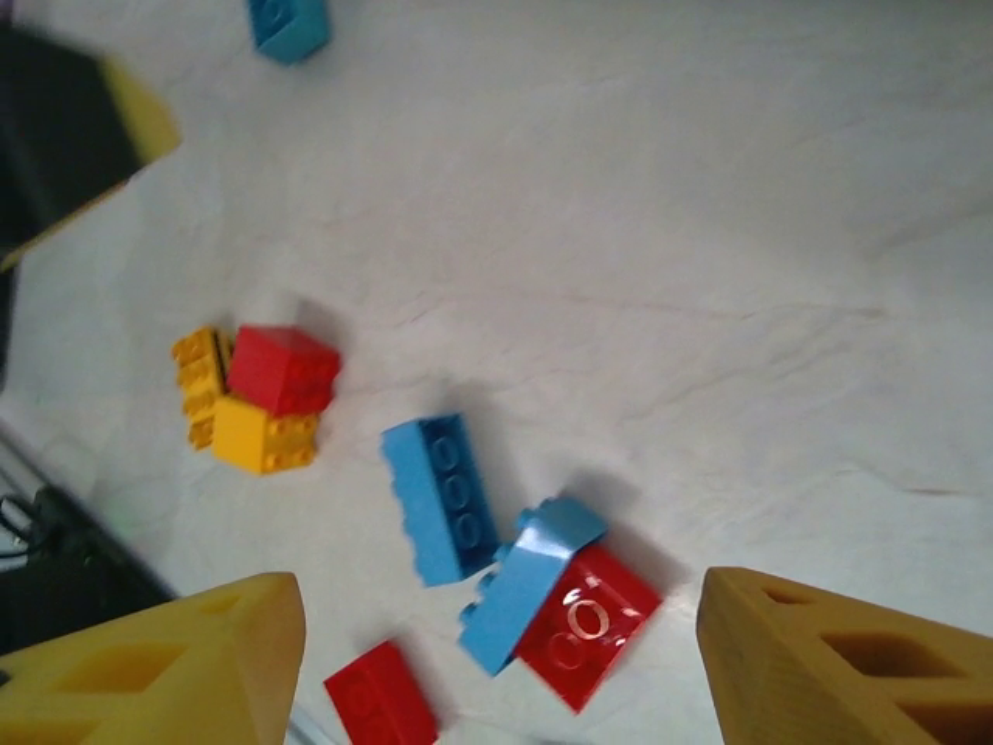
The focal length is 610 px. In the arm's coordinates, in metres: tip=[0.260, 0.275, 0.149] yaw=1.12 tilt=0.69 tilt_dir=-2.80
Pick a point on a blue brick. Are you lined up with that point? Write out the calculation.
Blue brick: at (290, 30)
Spot straight below the gripper: (699, 477)
Error right in the image ≈ -0.175 m
Error up in the image ≈ 0.198 m
Image right, in the arm's axes = (cos(yaw), sin(yaw)) = (cos(1.12), sin(1.12)) = (0.436, 0.900)
Image up, in the arm's axes = (-sin(yaw), cos(yaw)) = (-0.900, 0.436)
Move = error right × image right + error up × image up = -0.175 × (0.436, 0.900) + 0.198 × (-0.900, 0.436) = (-0.255, -0.071) m
Goal = tip + move = (0.260, 0.275) + (-0.255, -0.071) = (0.005, 0.204) m
Distance to move = √((-0.255)² + (-0.071)²) = 0.265 m
Lined up (within 0.02 m)? 0.265 ≥ 0.02, so no
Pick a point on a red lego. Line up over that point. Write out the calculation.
Red lego: at (601, 604)
Spot straight below the gripper: (699, 477)
Error right in the image ≈ -0.029 m
Error up in the image ≈ -0.043 m
Image right, in the arm's axes = (cos(yaw), sin(yaw)) = (cos(1.12), sin(1.12)) = (0.436, 0.900)
Image up, in the arm's axes = (-sin(yaw), cos(yaw)) = (-0.900, 0.436)
Move = error right × image right + error up × image up = -0.029 × (0.436, 0.900) + (-0.043) × (-0.900, 0.436) = (0.026, -0.045) m
Goal = tip + move = (0.260, 0.275) + (0.026, -0.045) = (0.286, 0.230) m
Distance to move = √(0.026² + (-0.045)²) = 0.052 m
Lined up already (within 0.02 m)? 0.052 ≥ 0.02, so no
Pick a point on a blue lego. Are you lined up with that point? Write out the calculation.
Blue lego: at (563, 526)
Spot straight below the gripper: (699, 477)
Error right in the image ≈ -0.042 m
Error up in the image ≈ -0.017 m
Image right, in the arm's axes = (cos(yaw), sin(yaw)) = (cos(1.12), sin(1.12)) = (0.436, 0.900)
Image up, in the arm's axes = (-sin(yaw), cos(yaw)) = (-0.900, 0.436)
Move = error right × image right + error up × image up = -0.042 × (0.436, 0.900) + (-0.017) × (-0.900, 0.436) = (-0.003, -0.045) m
Goal = tip + move = (0.260, 0.275) + (-0.003, -0.045) = (0.257, 0.230) m
Distance to move = √((-0.003)² + (-0.045)²) = 0.045 m
Lined up (within 0.02 m)? 0.045 ≥ 0.02, so no
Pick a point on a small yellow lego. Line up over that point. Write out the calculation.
Small yellow lego: at (264, 443)
Spot straight below the gripper: (699, 477)
Error right in the image ≈ -0.191 m
Error up in the image ≈ 0.006 m
Image right, in the arm's axes = (cos(yaw), sin(yaw)) = (cos(1.12), sin(1.12)) = (0.436, 0.900)
Image up, in the arm's axes = (-sin(yaw), cos(yaw)) = (-0.900, 0.436)
Move = error right × image right + error up × image up = -0.191 × (0.436, 0.900) + 0.006 × (-0.900, 0.436) = (-0.089, -0.169) m
Goal = tip + move = (0.260, 0.275) + (-0.089, -0.169) = (0.171, 0.106) m
Distance to move = √((-0.089)² + (-0.169)²) = 0.191 m
Lined up already (within 0.02 m)? 0.191 ≥ 0.02, so no
